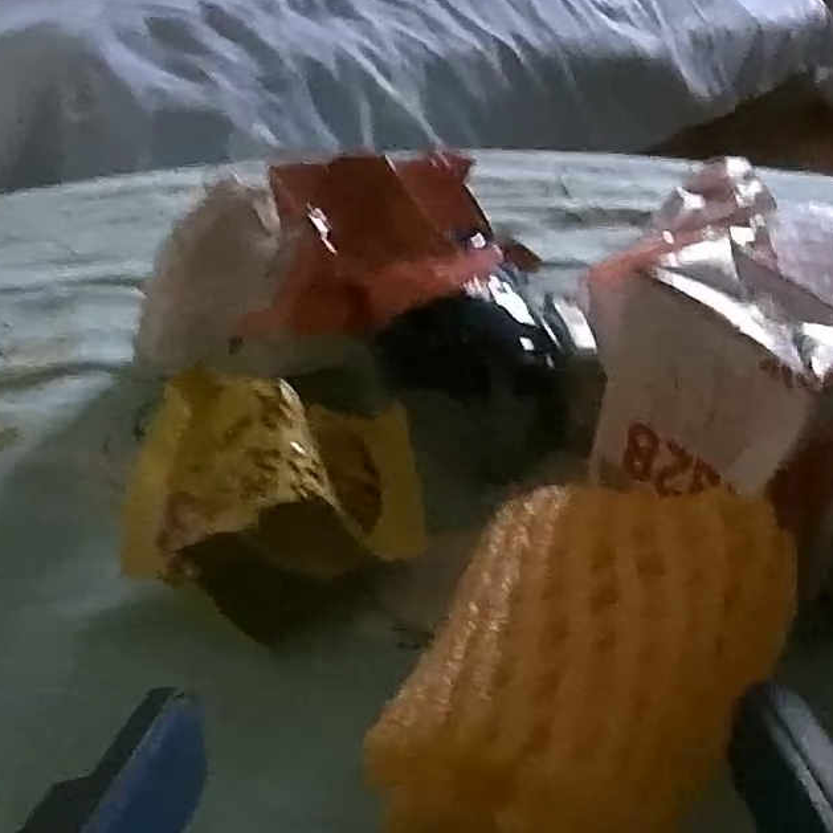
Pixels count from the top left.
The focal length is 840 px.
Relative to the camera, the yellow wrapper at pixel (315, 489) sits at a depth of 18.2 centimeters.
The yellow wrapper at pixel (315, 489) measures 4.4 centimeters across.
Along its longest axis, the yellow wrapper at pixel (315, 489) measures 7.3 centimeters.
